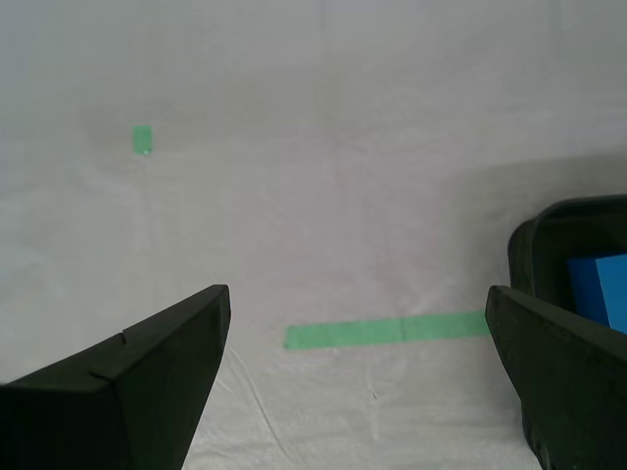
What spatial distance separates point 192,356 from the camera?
82 mm

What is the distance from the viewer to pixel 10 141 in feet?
1.182

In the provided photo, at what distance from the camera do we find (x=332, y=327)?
1.003ft

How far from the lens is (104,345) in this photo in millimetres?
69

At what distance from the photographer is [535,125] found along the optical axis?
287mm

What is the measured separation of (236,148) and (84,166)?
0.146 meters

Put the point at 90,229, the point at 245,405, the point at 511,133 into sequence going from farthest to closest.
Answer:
the point at 90,229 → the point at 245,405 → the point at 511,133

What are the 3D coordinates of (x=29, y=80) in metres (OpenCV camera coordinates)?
(-0.276, -0.150, 0.360)

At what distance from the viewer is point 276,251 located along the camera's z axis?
315mm

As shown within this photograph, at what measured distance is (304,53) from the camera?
0.317m

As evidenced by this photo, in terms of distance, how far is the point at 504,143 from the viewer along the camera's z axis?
0.290 meters

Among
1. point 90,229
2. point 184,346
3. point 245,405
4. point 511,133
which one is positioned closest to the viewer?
point 184,346

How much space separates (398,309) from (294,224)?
10.6 cm

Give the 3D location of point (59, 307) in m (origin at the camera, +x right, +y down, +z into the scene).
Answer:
(-0.239, 0.063, 0.346)

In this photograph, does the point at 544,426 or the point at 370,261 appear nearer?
the point at 544,426

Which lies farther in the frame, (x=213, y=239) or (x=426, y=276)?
(x=213, y=239)

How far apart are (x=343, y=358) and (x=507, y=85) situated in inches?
9.70

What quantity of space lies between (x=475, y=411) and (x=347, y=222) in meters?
0.173

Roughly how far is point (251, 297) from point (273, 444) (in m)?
0.120

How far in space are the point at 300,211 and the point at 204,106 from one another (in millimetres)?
126

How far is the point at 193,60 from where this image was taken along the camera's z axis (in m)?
0.333

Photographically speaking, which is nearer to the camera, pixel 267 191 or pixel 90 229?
pixel 267 191

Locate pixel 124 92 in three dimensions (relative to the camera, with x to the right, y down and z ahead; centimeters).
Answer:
(-17.7, -13.2, 34.3)
